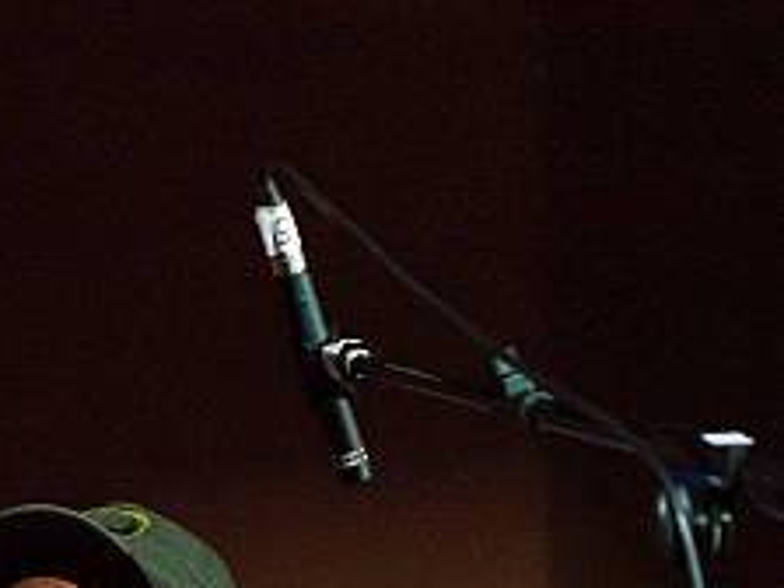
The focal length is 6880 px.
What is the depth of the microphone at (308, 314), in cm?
444.5
